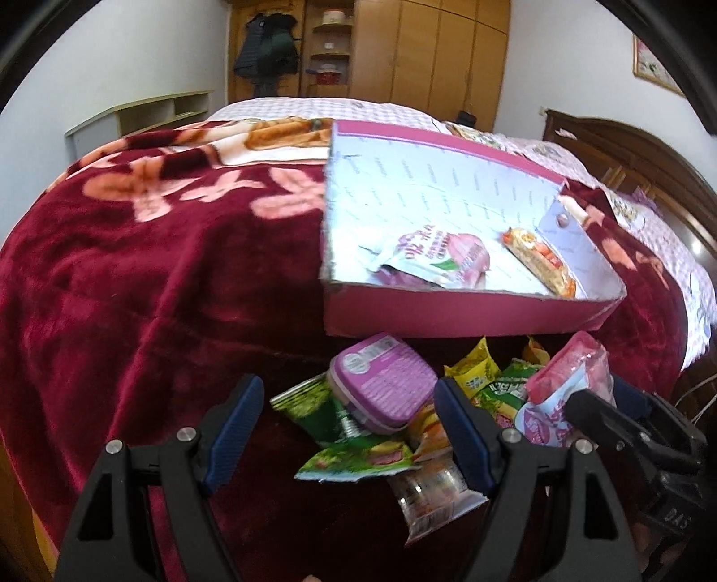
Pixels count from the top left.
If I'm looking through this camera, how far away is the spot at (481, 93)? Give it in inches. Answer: 78.7
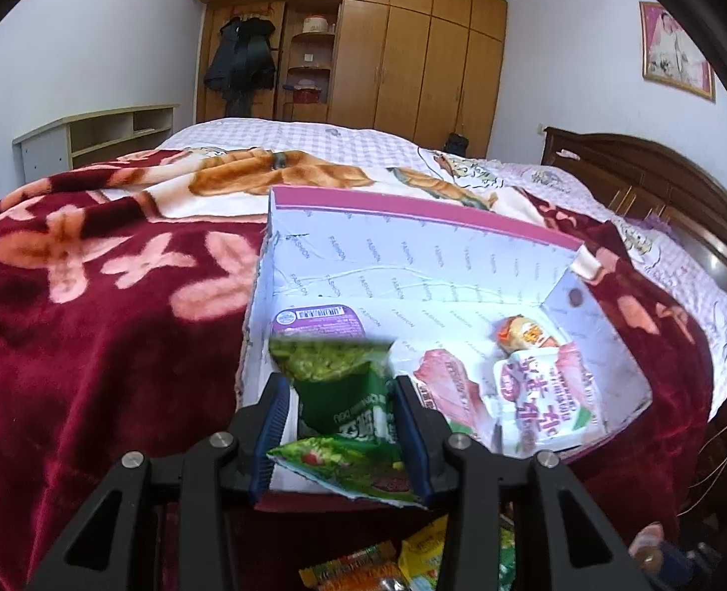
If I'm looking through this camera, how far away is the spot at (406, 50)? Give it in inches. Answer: 82.6
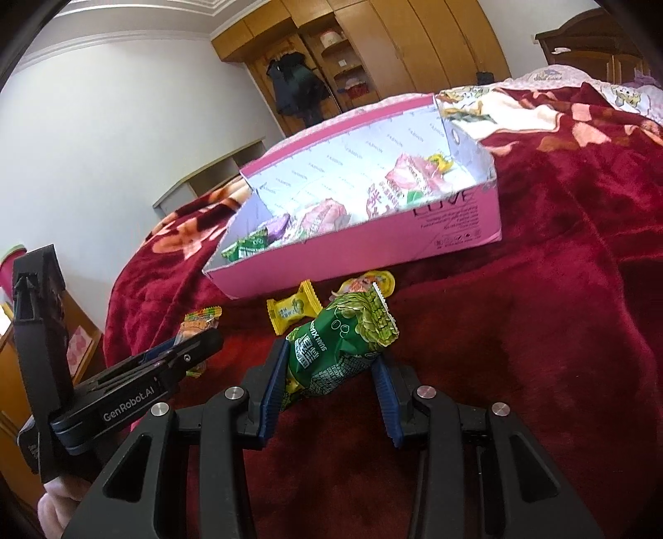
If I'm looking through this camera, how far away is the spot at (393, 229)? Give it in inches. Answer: 6.6
